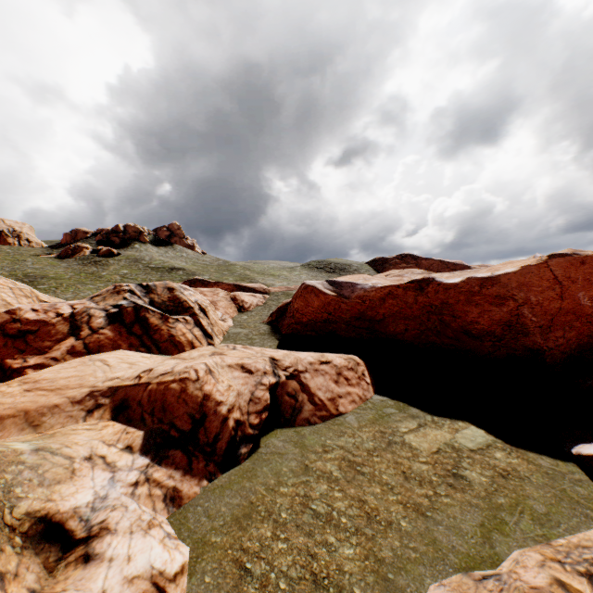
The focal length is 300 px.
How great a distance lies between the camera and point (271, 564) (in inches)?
356

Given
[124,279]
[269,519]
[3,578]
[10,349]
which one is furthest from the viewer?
[124,279]

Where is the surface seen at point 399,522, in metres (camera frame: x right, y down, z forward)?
(3.74, 8.17, 10.74)

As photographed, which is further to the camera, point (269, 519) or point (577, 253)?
point (577, 253)

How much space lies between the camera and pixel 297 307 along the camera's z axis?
29406 millimetres

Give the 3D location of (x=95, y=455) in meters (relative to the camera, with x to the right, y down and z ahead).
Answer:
(-6.99, 5.54, 10.33)

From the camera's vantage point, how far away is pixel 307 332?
3025 cm

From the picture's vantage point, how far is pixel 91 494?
904cm

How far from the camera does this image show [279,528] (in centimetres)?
1017

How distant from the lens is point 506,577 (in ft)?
25.6

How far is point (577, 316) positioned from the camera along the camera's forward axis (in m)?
22.0

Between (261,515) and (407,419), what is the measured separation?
991 centimetres

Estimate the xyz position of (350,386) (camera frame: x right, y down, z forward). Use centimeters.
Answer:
(347, 579, 1900)

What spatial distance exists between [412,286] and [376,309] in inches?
145

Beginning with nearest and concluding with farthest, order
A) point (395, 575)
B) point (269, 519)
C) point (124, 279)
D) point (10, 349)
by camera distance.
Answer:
point (395, 575)
point (269, 519)
point (10, 349)
point (124, 279)

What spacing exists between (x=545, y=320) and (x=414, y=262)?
48.9 metres

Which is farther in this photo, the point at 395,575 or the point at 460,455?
the point at 460,455

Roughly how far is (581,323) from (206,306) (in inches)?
1224

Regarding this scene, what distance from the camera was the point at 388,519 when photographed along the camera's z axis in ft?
35.5

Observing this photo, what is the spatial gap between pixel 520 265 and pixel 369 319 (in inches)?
483

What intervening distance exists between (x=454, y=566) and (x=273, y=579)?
224 inches

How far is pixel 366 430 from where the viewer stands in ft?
52.2

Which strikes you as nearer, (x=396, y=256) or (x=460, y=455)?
(x=460, y=455)
